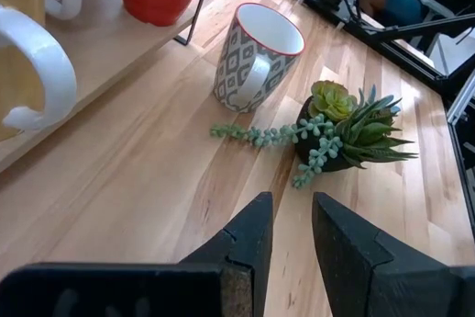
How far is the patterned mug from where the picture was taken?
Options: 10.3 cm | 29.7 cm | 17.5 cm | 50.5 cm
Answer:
29.7 cm
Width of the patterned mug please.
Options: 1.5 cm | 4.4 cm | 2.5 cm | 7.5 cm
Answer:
7.5 cm
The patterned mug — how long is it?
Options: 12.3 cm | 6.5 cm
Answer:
12.3 cm
